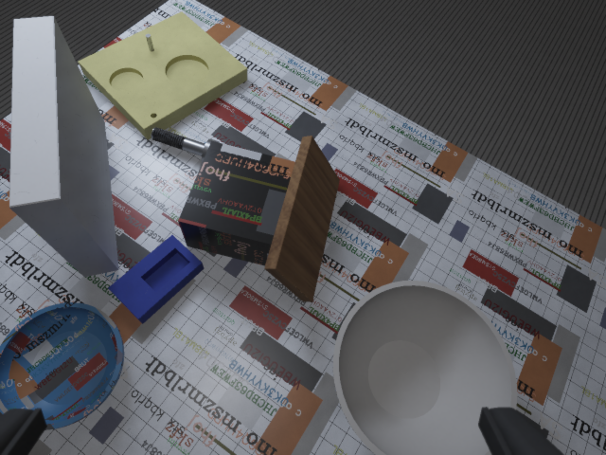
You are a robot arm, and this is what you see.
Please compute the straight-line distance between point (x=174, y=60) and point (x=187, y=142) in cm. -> ~13.9 centimetres.
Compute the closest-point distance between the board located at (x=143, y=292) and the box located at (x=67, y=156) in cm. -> ~1.5 centimetres.
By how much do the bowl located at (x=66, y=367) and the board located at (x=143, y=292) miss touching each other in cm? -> ~1.7 centimetres.
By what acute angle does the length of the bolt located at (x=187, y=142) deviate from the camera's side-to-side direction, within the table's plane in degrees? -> ~18°.
